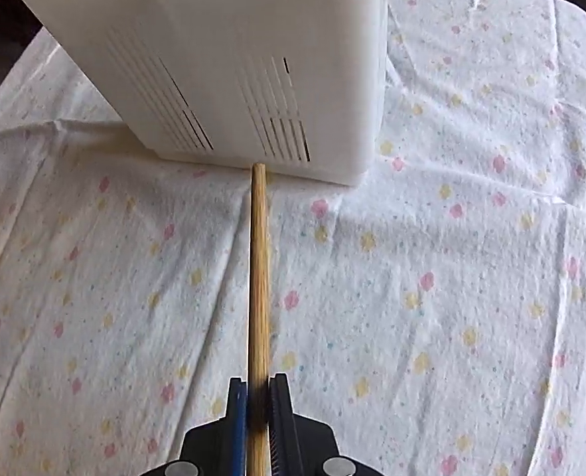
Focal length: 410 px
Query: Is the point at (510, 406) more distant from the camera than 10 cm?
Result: Yes.
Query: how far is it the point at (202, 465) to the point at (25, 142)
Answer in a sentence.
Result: The direct distance between the point at (202, 465) and the point at (25, 142) works out to 32.3 cm.
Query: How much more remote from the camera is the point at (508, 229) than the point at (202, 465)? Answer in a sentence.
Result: In this image, the point at (508, 229) is behind the point at (202, 465) by roughly 12.3 cm.
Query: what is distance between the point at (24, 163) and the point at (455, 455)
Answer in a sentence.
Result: Measured point to point, the point at (24, 163) and the point at (455, 455) are 35.7 cm apart.
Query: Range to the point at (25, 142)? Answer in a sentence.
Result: The range from the camera to the point at (25, 142) is 28.8 cm.
